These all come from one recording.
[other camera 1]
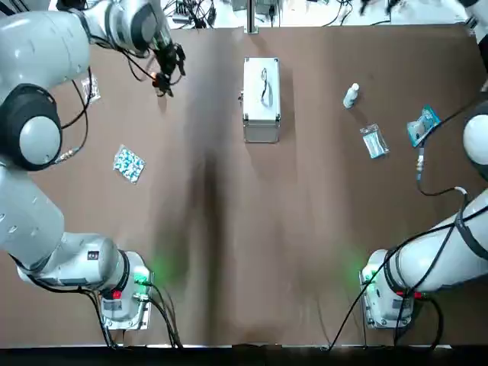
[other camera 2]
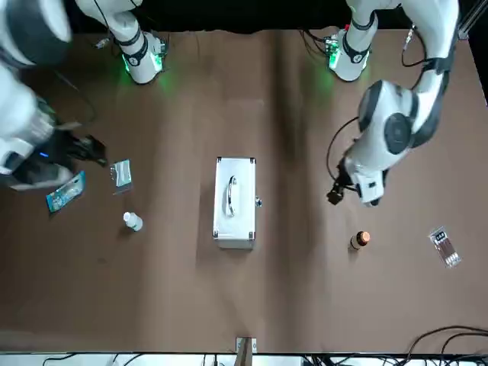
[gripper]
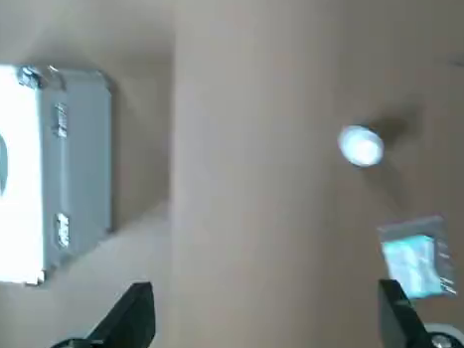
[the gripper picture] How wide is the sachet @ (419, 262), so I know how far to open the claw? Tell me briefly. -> Maybe 0.095 m.
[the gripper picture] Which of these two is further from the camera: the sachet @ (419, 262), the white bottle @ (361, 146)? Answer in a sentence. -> The sachet sits farther back.
